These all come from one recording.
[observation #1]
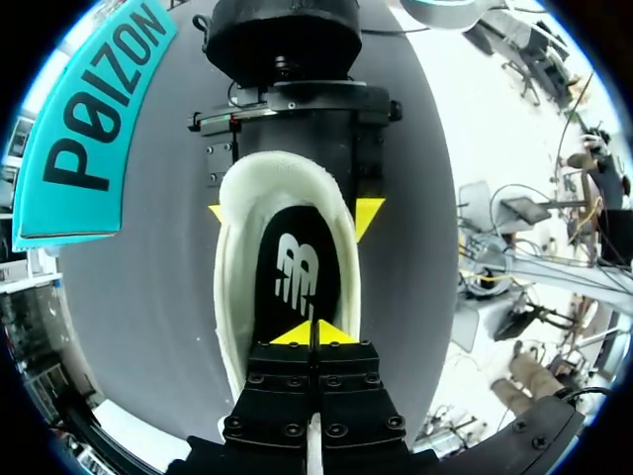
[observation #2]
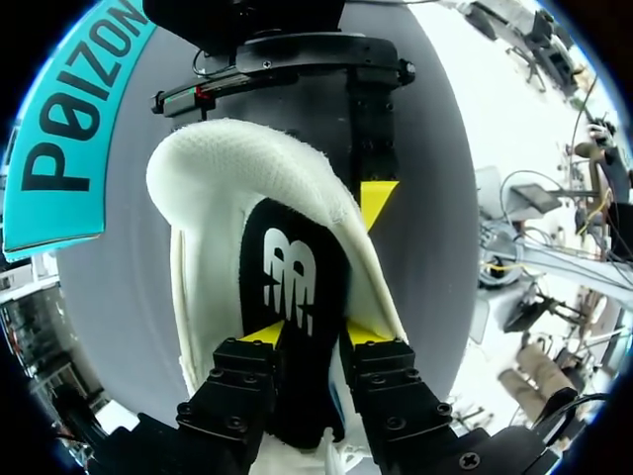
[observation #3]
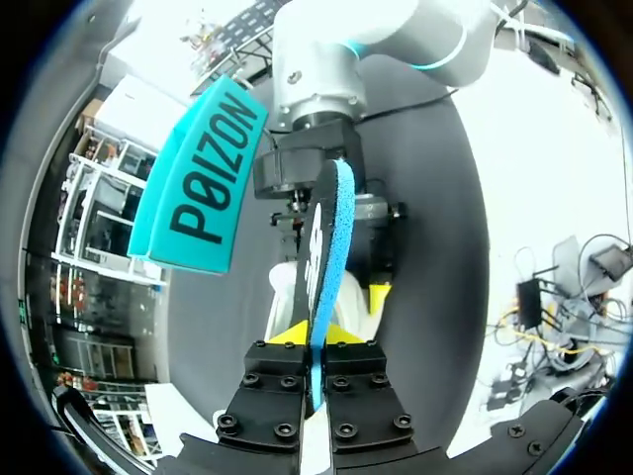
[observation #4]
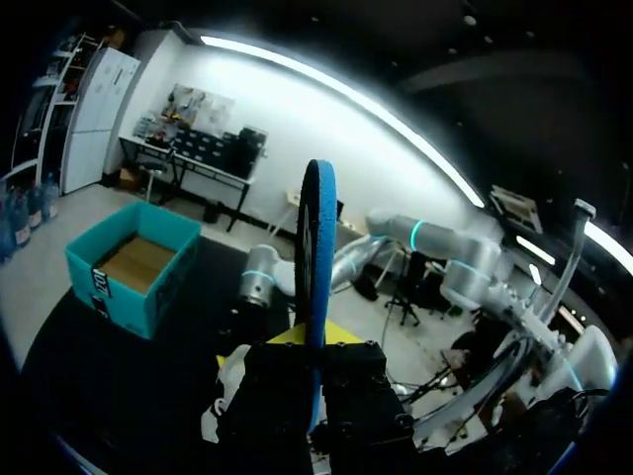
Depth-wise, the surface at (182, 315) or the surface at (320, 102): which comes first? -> surface at (182, 315)
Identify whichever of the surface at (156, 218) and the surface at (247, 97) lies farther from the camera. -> surface at (247, 97)
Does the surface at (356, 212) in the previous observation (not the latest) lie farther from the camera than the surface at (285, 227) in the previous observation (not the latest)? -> No
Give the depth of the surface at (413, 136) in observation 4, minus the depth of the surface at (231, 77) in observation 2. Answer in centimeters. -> 263
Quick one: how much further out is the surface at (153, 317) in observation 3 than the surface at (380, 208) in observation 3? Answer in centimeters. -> 224
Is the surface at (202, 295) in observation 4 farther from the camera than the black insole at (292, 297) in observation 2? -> Yes
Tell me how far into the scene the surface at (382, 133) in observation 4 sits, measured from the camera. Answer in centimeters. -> 291
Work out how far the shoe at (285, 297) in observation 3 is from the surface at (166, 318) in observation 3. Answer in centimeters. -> 291
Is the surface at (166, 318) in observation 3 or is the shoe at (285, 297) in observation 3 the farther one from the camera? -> surface at (166, 318) in observation 3
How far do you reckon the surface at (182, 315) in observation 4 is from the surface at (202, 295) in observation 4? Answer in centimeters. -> 11
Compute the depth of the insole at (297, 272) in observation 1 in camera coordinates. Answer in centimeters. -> 13
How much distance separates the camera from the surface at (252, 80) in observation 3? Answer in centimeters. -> 244
